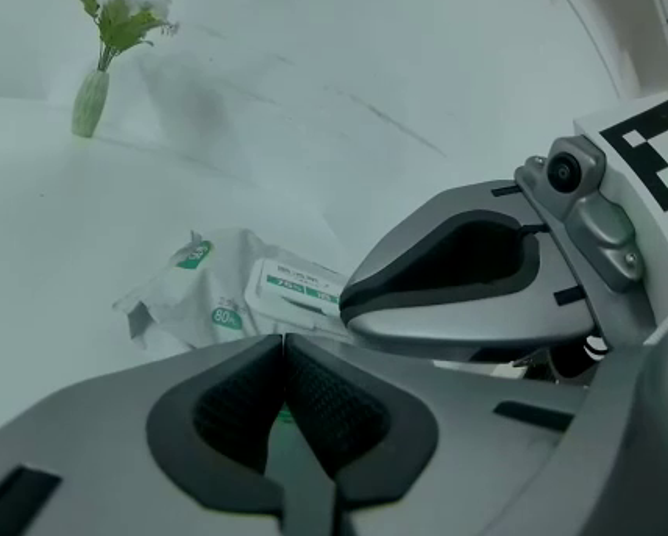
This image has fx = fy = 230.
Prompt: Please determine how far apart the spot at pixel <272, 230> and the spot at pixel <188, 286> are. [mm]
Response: 276 millimetres

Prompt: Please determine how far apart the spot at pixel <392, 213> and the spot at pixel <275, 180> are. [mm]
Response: 377 millimetres

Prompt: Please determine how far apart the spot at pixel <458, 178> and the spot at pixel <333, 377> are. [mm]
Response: 848 millimetres

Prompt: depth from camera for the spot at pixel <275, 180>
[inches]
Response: 23.2 inches

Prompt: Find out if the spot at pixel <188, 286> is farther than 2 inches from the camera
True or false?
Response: True

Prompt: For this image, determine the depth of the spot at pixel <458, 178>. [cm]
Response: 73.9 centimetres

